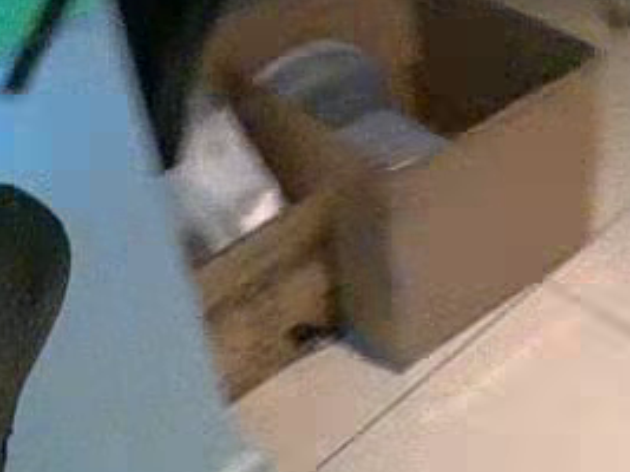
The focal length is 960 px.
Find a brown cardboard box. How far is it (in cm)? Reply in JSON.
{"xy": [437, 239], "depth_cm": 96.3}
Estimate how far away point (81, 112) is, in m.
0.61
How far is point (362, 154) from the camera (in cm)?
90.4
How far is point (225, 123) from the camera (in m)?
0.97
